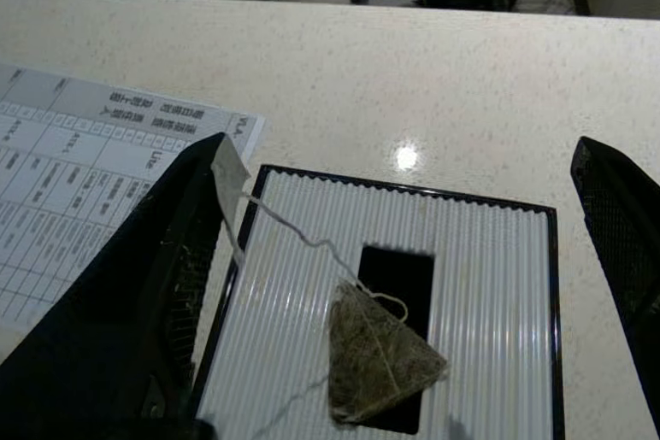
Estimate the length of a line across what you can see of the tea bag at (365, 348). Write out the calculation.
Actual size ≈ 4.8 cm
Edges: (334, 293), (397, 405)
Size in the image = √((397 - 334)² + (405 - 293)²) = 129 px
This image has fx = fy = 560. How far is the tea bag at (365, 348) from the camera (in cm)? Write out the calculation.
Distance from the camera = focal length × actual size / size in the image = 560 × 4.8 / 129 = 20.8 cm
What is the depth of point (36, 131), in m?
0.454
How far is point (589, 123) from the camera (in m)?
0.447
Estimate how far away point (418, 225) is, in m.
0.242
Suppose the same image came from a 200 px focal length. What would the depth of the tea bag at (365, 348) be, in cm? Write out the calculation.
Distance from the camera = focal length × actual size / size in the image = 200 × 4.8 / 129 = 7.4 cm
